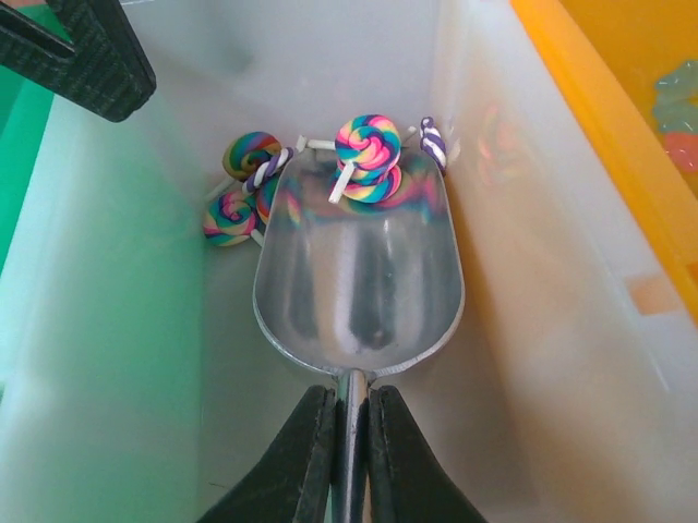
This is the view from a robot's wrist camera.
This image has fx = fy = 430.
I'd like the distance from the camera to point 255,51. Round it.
I'd estimate 14 centimetres.
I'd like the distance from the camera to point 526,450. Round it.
I'd estimate 13 centimetres.
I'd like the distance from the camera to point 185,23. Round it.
I'd estimate 13 centimetres.
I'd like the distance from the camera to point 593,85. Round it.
I'd estimate 9 centimetres.
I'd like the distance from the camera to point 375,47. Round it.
I'd estimate 15 centimetres.
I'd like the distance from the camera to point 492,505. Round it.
I'd estimate 12 centimetres.
